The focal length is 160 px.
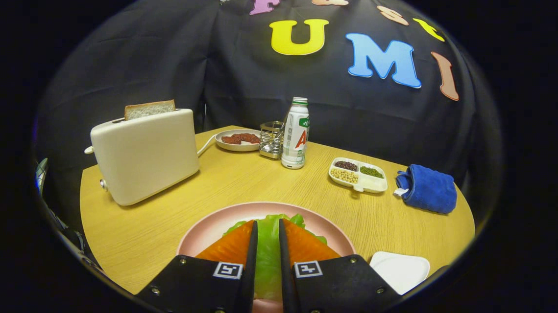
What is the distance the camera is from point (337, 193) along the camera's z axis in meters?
0.32

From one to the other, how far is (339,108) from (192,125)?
23.41 inches

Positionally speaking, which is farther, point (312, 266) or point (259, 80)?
point (259, 80)

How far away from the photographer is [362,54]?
49.5 centimetres

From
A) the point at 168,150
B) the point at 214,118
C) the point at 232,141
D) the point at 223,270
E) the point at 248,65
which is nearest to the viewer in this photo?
the point at 223,270

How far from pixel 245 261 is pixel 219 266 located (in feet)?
0.07

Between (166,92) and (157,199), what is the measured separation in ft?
2.69

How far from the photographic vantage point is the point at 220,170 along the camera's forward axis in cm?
37.6

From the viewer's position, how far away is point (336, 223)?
0.24 meters

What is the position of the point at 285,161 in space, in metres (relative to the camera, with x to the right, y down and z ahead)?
(0.017, 0.014, 0.424)

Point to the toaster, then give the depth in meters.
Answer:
[145, 155], 0.206 meters

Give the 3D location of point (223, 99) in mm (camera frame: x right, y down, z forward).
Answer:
(-335, -409, 888)

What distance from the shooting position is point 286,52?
0.64 metres

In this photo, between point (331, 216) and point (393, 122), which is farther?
point (393, 122)

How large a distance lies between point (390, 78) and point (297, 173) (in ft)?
2.08

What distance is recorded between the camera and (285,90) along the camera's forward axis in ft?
2.36

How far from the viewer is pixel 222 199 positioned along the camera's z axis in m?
0.28

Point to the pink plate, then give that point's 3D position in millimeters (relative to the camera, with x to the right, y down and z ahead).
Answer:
(206, 234), at (-93, 118, 172)

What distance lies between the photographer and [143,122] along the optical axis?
0.19m
